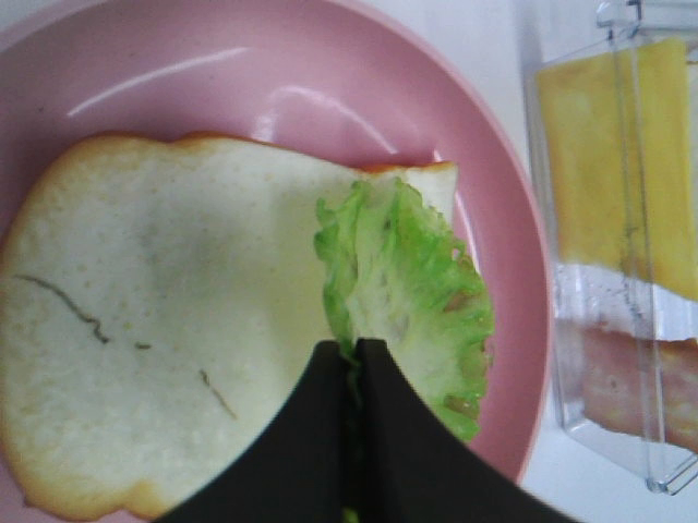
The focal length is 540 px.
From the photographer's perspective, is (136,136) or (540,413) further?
(540,413)

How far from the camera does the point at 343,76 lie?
0.573 ft

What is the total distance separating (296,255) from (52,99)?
0.071 m

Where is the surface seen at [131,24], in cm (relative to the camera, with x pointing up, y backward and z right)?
(5.1, -12.9, -5.1)

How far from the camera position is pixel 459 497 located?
0.063 meters

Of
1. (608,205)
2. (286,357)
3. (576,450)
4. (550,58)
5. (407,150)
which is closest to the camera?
(286,357)

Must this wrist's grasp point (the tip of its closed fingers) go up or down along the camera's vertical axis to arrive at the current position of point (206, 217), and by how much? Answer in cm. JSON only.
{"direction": "up", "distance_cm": 3.7}

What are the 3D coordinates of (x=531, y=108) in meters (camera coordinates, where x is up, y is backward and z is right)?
(0.057, -0.239, 0.081)

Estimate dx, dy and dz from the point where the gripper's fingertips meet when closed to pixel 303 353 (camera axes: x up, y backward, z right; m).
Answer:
(-0.002, -0.034, -0.012)

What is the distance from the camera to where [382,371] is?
10.1cm

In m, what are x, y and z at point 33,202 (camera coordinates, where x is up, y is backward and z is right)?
(0.008, -0.121, -0.070)

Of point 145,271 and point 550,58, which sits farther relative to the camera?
point 550,58

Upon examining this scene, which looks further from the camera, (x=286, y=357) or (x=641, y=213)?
(x=641, y=213)

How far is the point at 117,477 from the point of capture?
0.426 feet

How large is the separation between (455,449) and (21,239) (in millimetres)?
101

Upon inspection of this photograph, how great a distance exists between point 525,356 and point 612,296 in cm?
4.6

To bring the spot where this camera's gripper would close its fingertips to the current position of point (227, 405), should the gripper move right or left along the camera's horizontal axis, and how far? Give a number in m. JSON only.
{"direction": "left", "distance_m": 0.031}

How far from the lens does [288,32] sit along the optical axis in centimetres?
15.6

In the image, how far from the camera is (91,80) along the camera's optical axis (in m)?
0.132

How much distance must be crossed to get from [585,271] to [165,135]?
0.595 ft

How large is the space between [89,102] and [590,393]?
22.7 cm

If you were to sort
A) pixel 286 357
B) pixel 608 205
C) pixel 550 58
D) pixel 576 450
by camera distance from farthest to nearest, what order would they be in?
pixel 576 450 → pixel 550 58 → pixel 608 205 → pixel 286 357

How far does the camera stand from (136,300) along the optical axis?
13.0 centimetres

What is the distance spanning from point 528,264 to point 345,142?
84mm

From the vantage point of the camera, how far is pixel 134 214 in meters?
0.129

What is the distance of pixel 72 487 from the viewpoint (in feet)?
0.412

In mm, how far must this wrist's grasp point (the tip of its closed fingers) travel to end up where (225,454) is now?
47
